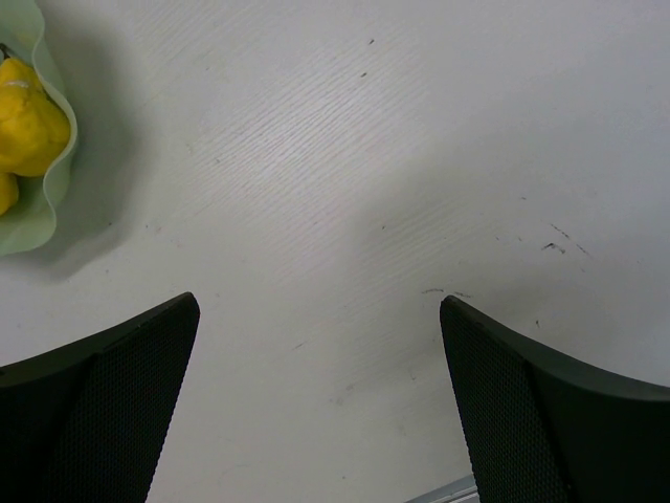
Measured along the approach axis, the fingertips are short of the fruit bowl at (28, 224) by 15 cm.
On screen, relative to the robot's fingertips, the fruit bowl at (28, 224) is higher.
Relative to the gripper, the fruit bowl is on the left.
